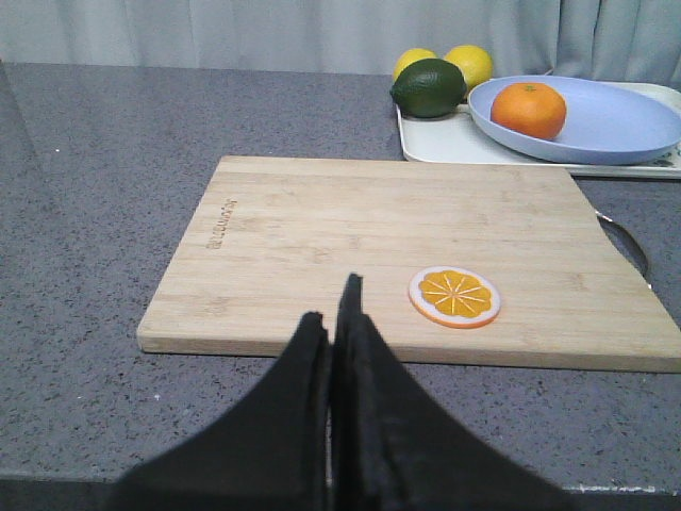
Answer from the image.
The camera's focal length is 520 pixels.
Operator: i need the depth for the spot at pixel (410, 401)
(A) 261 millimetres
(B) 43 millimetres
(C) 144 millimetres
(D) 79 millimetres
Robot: (D)
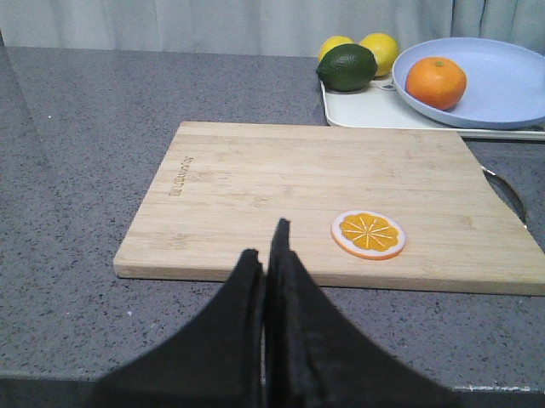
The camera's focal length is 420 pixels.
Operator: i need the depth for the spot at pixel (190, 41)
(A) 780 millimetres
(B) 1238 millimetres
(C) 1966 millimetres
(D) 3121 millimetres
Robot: (A)
